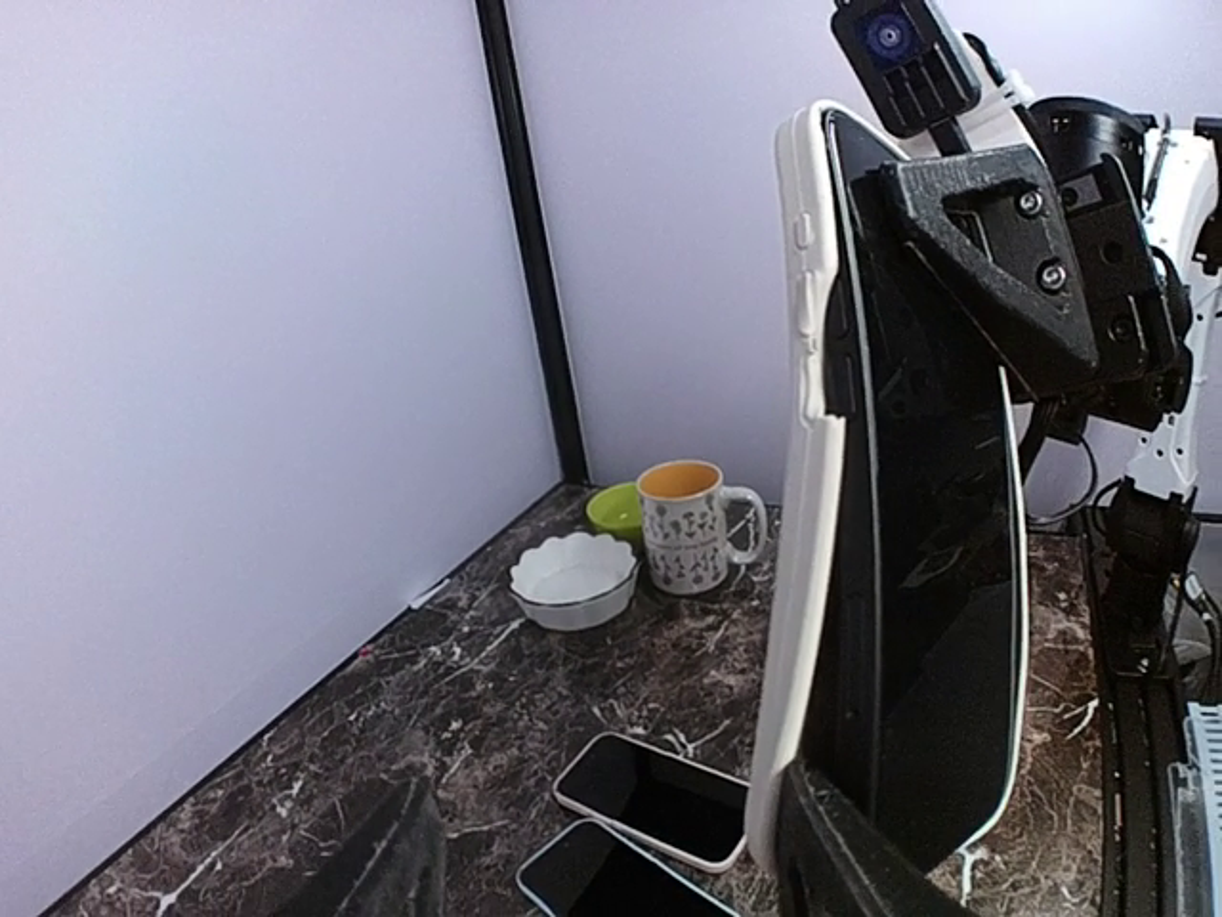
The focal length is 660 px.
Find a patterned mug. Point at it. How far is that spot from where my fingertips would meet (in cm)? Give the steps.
Where the fingertips would meet: at (611, 808), depth ≈ 9.2 cm
Patterned mug: at (684, 497), depth ≈ 61.9 cm
Forward = object depth - fingertip depth = 61.9 - 9.2 = 52.7 cm
Right of the fingertips ≈ 8.2 cm
Down from the fingertips ≈ -1.9 cm
Distance = √(forward² + right² + down²) = √(52.7² + 8.2² + (-1.9)²) = 53.4 cm
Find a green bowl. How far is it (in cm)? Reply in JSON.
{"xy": [613, 511], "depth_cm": 76.8}
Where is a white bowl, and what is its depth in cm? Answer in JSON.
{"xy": [575, 581], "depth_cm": 68.2}
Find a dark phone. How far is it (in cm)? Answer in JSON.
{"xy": [673, 803], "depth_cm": 42.5}
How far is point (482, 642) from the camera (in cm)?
65.3
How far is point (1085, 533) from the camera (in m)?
0.610
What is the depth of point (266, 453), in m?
0.595
